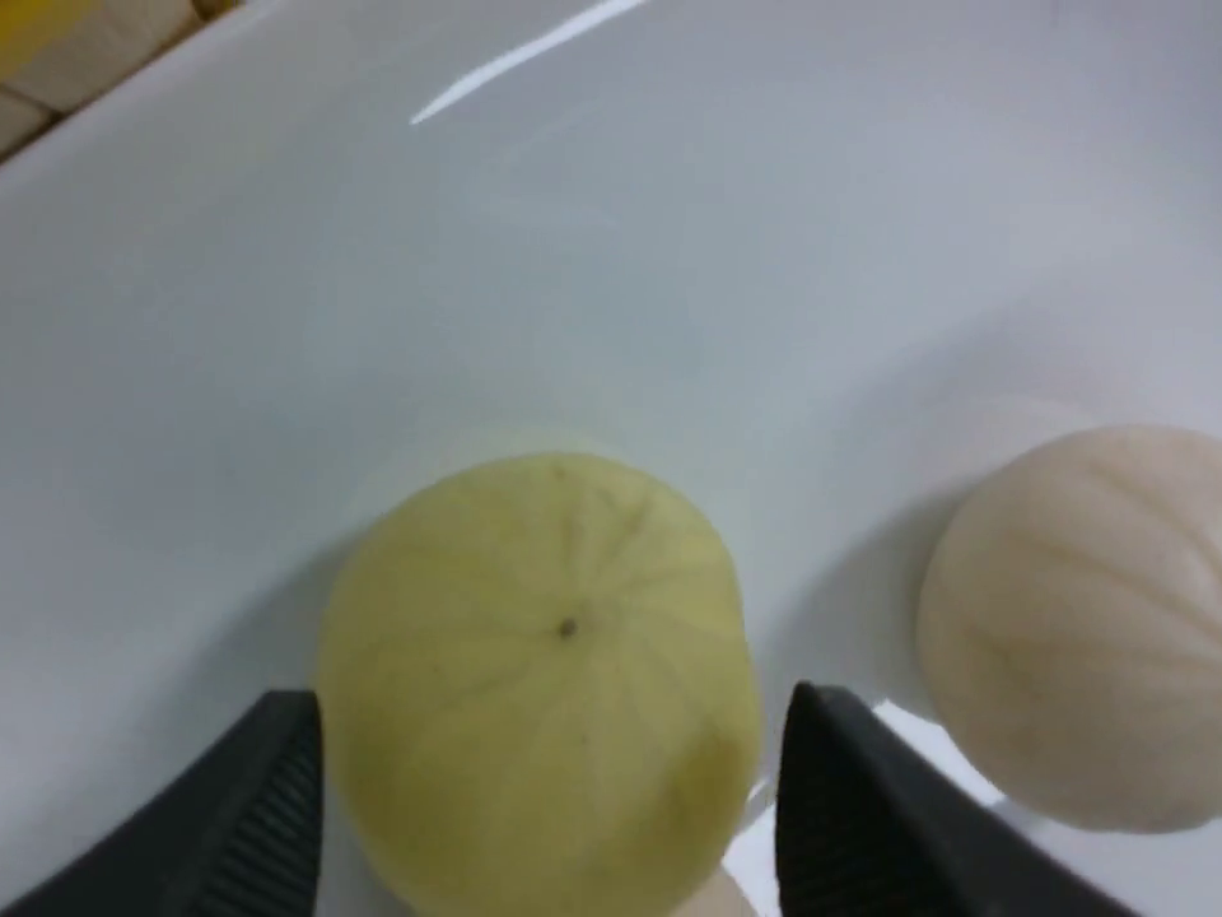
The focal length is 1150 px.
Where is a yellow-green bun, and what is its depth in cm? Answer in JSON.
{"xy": [553, 637], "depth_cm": 11.4}
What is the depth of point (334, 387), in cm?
14.5
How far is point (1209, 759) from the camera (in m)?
0.136
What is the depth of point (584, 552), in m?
0.118
